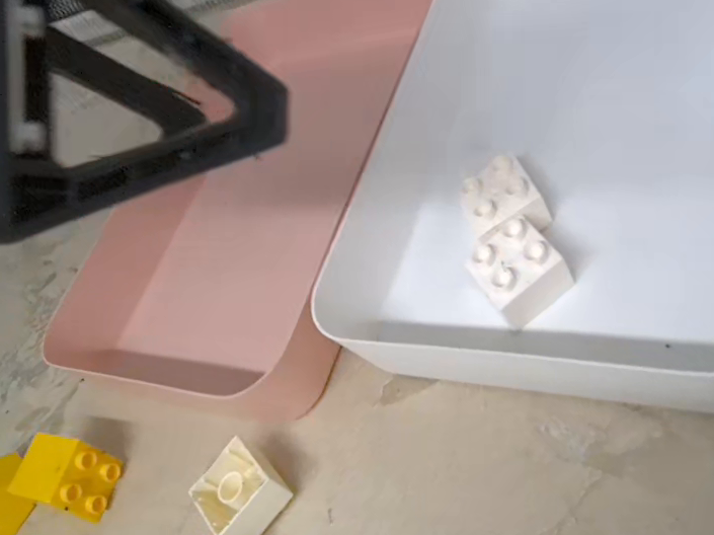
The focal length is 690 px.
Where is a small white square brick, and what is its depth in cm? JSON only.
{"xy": [520, 270], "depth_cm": 27.5}
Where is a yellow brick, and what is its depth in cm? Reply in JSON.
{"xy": [67, 476], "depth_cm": 33.9}
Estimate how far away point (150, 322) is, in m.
0.417
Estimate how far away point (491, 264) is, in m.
0.283
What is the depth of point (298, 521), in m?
0.295
